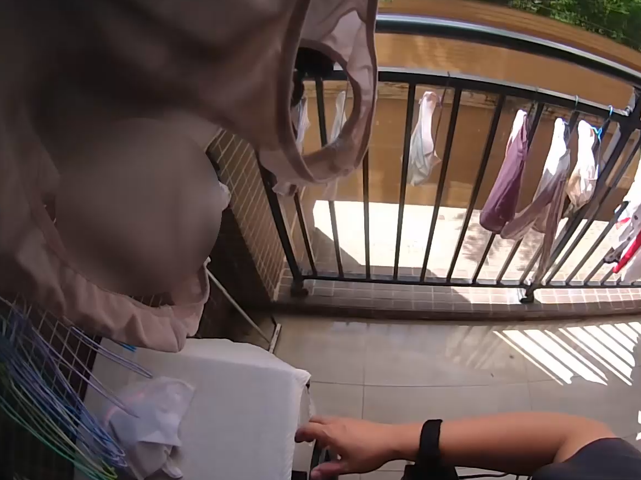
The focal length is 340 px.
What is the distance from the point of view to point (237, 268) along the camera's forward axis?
1.537 meters

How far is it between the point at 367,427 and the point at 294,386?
0.298 metres

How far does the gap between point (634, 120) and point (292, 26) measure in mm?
1099

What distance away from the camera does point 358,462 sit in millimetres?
344

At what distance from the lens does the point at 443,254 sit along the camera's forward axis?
1738 millimetres

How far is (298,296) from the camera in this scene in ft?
5.519

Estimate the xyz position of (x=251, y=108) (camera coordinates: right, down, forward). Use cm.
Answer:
(-3.8, -6.7, 16.4)

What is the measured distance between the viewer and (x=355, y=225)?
268.7 cm

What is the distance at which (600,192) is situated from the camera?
87.8 centimetres

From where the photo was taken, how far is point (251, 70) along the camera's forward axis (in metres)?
0.149

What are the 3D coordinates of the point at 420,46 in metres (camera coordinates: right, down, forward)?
(1.137, -2.463, 3.607)

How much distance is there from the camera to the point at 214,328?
1.518 meters

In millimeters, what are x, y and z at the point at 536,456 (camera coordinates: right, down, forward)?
(224, 245, 256)

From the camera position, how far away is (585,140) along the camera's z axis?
83.0 cm
